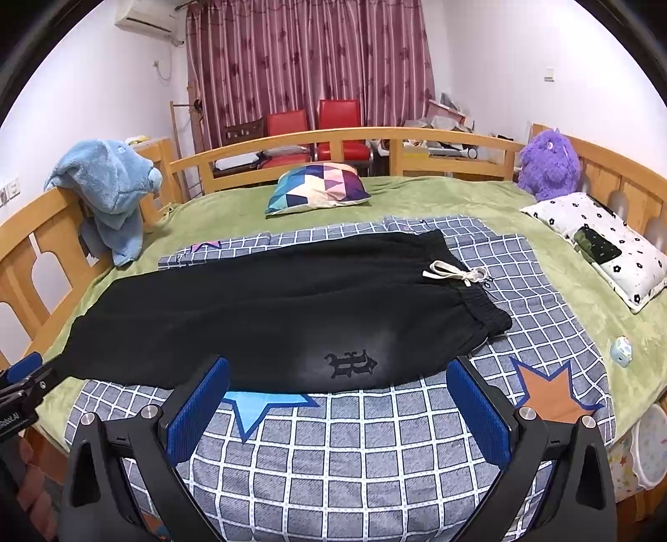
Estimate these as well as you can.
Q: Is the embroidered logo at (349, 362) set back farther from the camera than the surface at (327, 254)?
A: No.
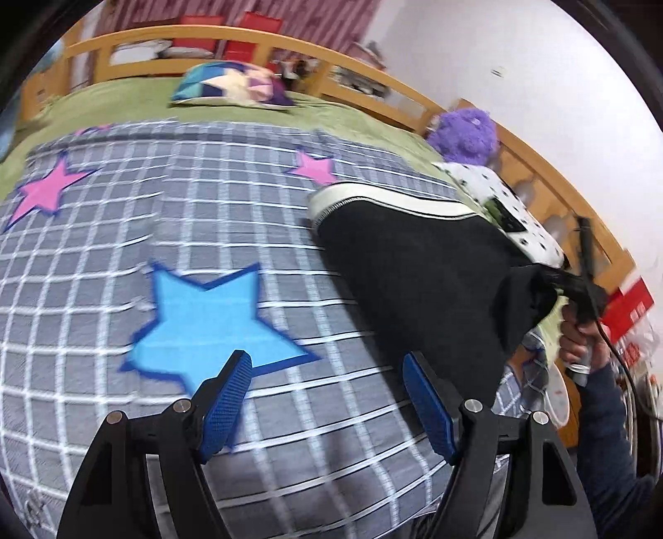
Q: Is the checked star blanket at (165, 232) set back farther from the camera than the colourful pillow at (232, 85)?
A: No.
